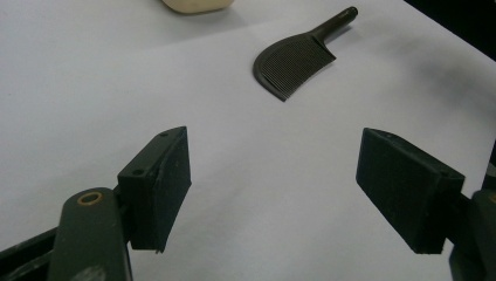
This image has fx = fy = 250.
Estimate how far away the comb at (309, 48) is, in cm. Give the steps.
Real span: about 4.8 cm
Edges: (297, 34), (324, 66)
Span in pixels = sqrt((324 - 297)^2 + (66 - 34)^2) = 42 px
Depth = focal length * real span / span in pixels = 250 * 4.8 / 42 = 28.6 cm
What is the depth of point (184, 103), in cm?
19.2
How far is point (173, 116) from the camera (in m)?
0.18
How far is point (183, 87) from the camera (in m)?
0.20
